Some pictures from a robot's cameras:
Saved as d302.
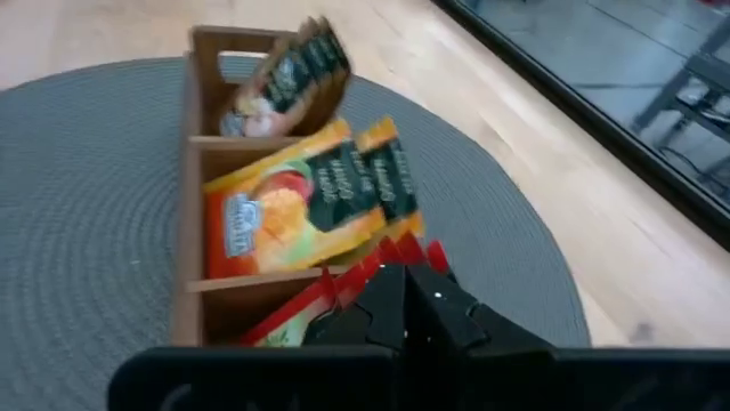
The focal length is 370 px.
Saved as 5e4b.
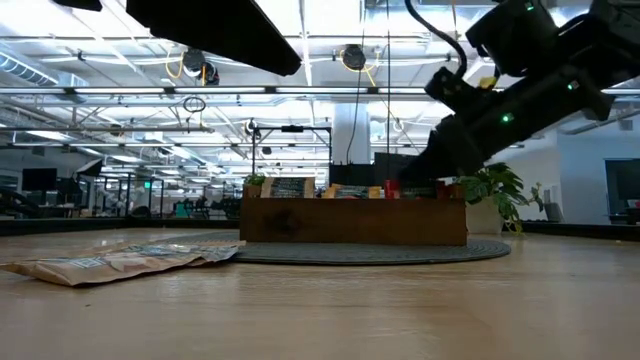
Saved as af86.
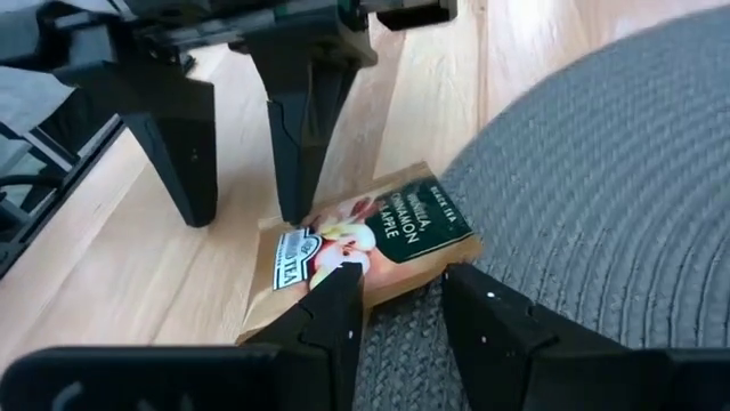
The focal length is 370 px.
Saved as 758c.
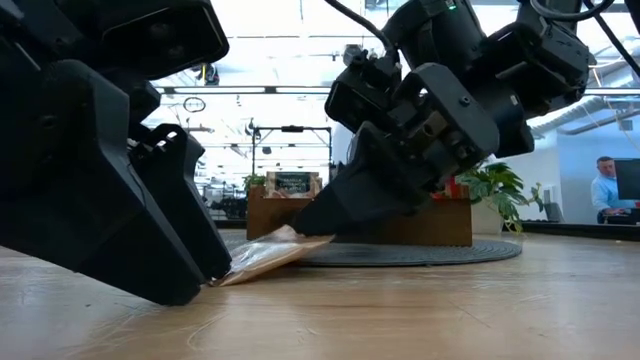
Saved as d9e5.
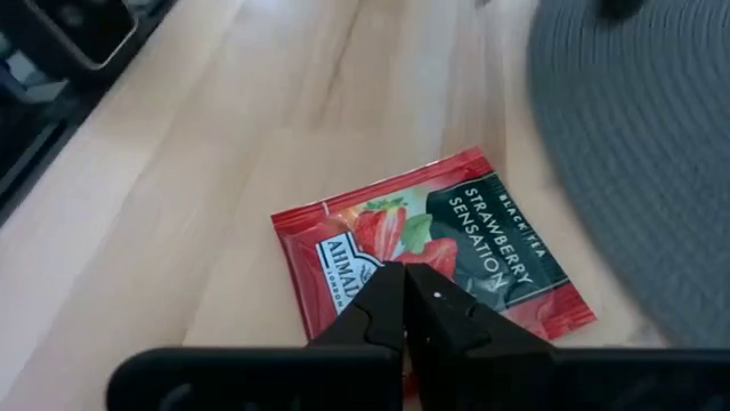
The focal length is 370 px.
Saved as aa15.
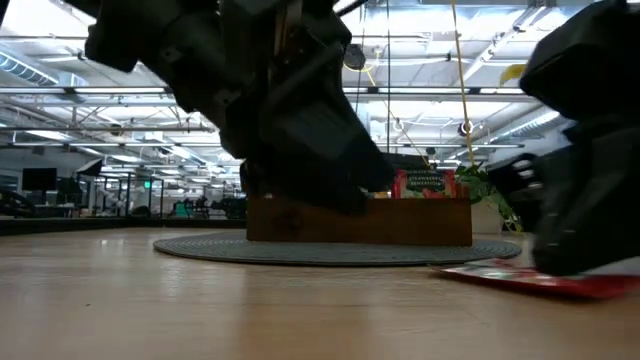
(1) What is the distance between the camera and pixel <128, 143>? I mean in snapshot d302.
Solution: about 219 millimeters
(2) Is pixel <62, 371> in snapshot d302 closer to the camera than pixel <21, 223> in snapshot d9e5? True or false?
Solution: false
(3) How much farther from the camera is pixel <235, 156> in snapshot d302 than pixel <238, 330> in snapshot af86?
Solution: 39 millimeters
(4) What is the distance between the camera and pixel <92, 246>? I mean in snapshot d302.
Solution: about 171 millimeters
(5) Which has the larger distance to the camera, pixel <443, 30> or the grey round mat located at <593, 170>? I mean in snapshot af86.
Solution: pixel <443, 30>
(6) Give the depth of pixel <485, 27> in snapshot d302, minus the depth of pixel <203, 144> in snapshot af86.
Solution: 290 millimeters
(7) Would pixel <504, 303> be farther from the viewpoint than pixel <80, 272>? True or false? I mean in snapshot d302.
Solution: true
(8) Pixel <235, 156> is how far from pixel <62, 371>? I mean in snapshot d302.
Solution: about 103 millimeters
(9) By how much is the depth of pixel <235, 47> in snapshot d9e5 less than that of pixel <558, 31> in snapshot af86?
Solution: 38 millimeters
